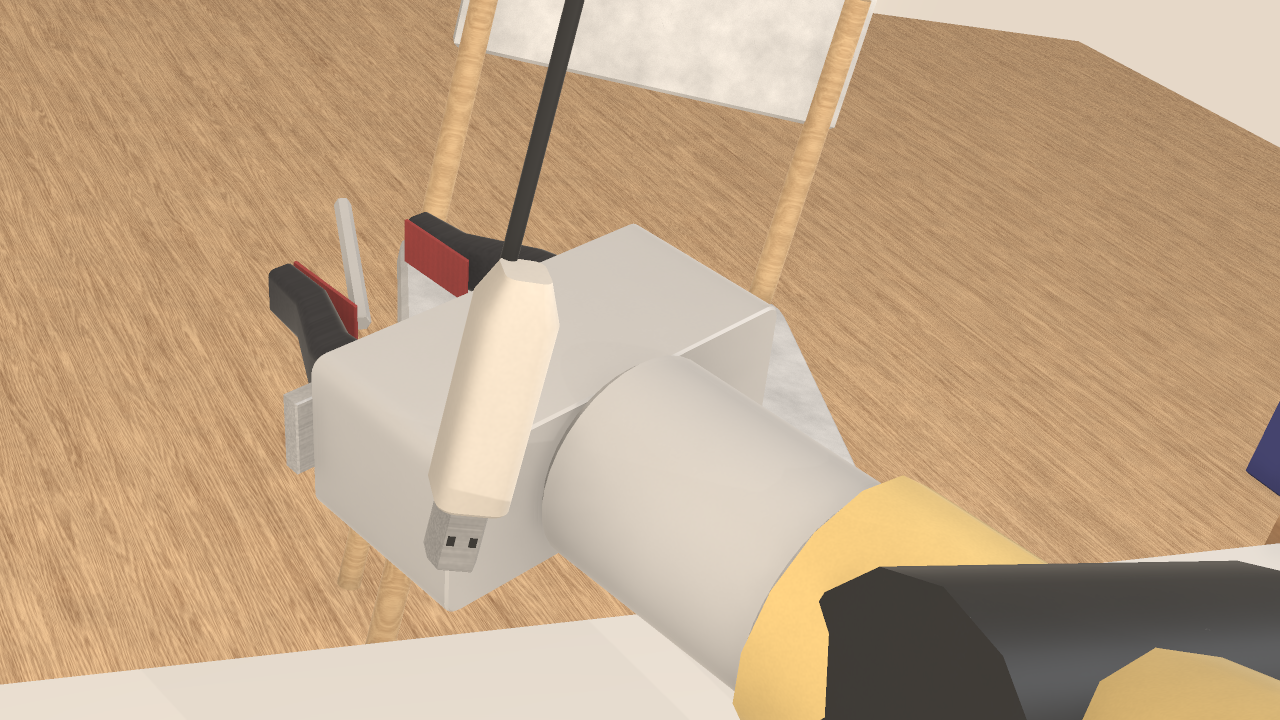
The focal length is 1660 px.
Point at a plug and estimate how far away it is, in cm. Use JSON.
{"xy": [489, 408], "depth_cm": 24.4}
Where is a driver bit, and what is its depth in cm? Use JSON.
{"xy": [352, 261], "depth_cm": 49.7}
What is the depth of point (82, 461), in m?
2.06
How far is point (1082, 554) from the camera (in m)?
2.56
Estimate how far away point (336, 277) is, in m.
2.73
